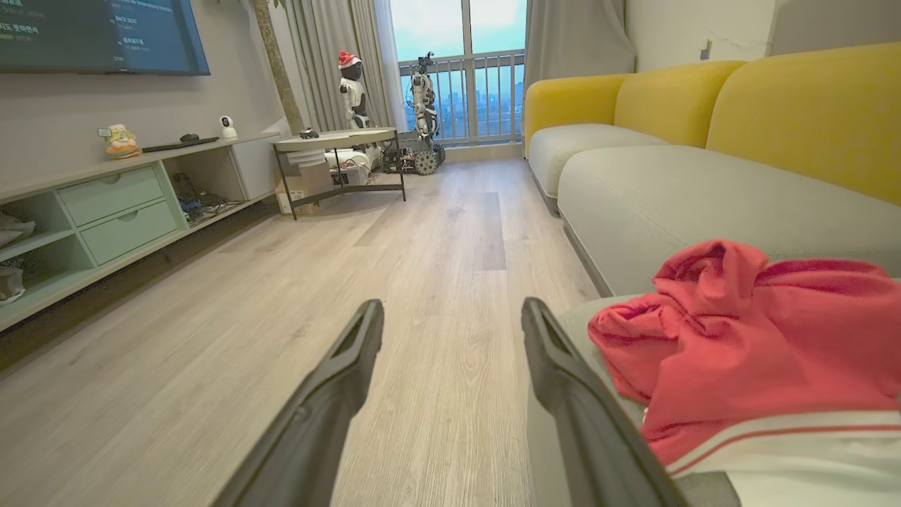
Q1. Facing the lens head-on, would the low green-drawer cabinet at x=106, y=211 be off to your right or left?
A1. Right.

Q2. Pulling the low green-drawer cabinet at x=106, y=211 toward the side edge of the photo it's farthest from: left or right?
A2. Right.

